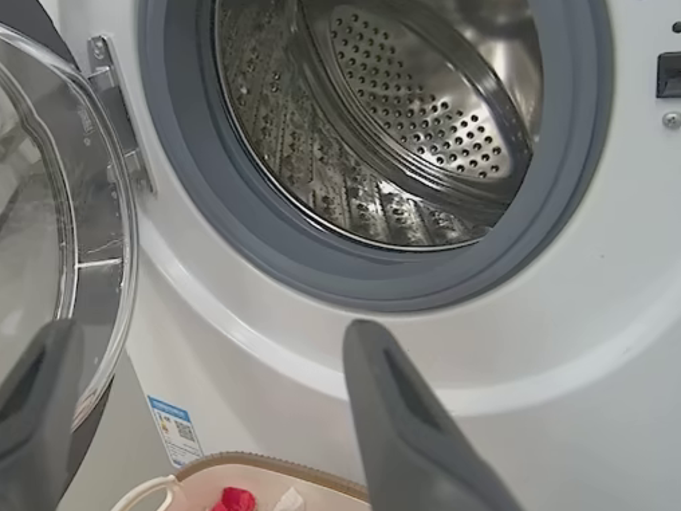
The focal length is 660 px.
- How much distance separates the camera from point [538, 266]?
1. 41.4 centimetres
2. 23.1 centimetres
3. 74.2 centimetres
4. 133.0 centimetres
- 1
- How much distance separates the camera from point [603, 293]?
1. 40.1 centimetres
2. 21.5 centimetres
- 1
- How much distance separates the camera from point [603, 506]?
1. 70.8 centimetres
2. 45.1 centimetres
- 2
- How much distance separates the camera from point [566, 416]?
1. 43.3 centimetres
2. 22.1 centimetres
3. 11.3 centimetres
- 1
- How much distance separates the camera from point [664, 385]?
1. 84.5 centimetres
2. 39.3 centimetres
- 2
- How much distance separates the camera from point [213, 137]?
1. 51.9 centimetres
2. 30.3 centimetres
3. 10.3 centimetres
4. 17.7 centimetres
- 1
